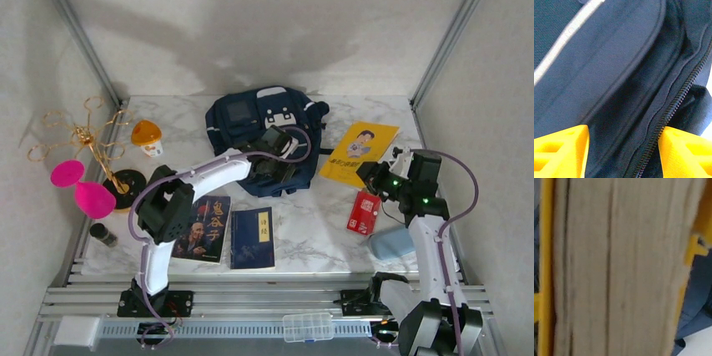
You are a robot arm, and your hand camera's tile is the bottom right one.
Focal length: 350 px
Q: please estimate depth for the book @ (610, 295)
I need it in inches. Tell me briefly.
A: In camera coordinates, the book @ (610, 295) has a depth of 2.1 in.
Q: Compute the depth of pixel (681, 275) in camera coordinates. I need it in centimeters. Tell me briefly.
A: The depth of pixel (681, 275) is 5.5 cm.
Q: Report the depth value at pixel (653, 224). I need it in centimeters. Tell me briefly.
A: Pixel (653, 224) has a depth from the camera of 5.3 cm.
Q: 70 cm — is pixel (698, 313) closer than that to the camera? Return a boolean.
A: True
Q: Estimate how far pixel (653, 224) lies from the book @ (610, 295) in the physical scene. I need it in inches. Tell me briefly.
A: As the crow flies, the book @ (610, 295) to pixel (653, 224) is 0.5 in.
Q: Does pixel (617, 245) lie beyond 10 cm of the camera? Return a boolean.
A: False
